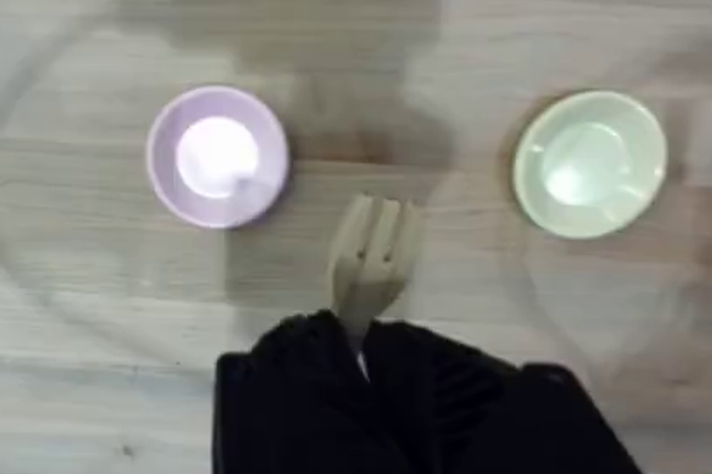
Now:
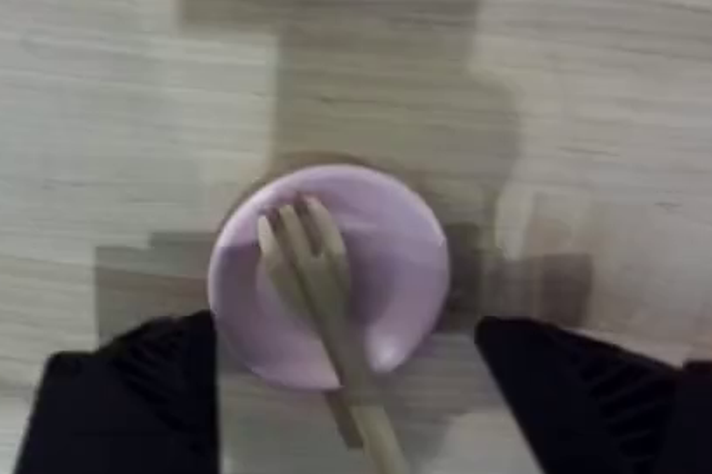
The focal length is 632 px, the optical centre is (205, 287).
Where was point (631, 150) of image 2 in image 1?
[396, 46]
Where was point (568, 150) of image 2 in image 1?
[358, 49]
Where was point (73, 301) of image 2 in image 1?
[77, 166]
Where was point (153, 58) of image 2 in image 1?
[113, 13]
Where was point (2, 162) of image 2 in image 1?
[32, 81]
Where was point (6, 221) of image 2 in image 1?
[35, 117]
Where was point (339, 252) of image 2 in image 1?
moved
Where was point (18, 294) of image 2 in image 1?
[44, 164]
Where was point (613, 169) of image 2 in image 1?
[388, 58]
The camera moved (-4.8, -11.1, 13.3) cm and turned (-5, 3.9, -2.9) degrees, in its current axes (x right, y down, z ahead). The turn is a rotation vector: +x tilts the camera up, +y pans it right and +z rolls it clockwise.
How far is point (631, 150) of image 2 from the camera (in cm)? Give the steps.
Same point in image 1: (396, 46)
Lens distortion: small
Corrected for the turn = (396, 46) rotated by (5, -3.9, 2.9) degrees = (370, -5)
Shift in x = 370 - 631 = -261 px
Pixels from centre = 370 - 205 = 165 px
Depth = (focal length * move right - pixels from centre * move ahead) / shift = (632 * (-4.8) - 165 * 13.3) / (-261) = (-3033.6 - 2194.5) / (-261) = -5228.1 / (-261) = 20.0 cm
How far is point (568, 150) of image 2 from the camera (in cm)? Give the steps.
Same point in image 1: (358, 49)
Lens distortion: small
Corrected for the turn = (358, 49) rotated by (5, -3.9, 2.9) degrees = (331, -5)
Shift in x = 331 - 568 = -237 px
Pixels from centre = 331 - 205 = 126 px
Depth = (focal length * move right - pixels from centre * move ahead) / shift = (632 * (-4.8) - 126 * 13.3) / (-237) = (-3033.6 - 1675.8) / (-237) = -4709.4 / (-237) = 19.9 cm
